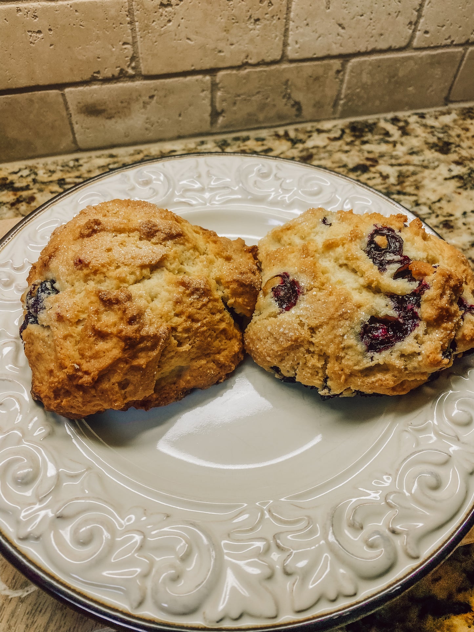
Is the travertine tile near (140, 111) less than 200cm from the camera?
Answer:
Yep
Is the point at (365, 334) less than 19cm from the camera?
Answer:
Nope
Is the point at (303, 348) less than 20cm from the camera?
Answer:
Nope
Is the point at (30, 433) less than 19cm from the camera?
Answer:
Nope
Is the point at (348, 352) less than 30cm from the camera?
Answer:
Nope
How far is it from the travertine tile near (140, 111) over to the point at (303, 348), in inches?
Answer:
14.2in
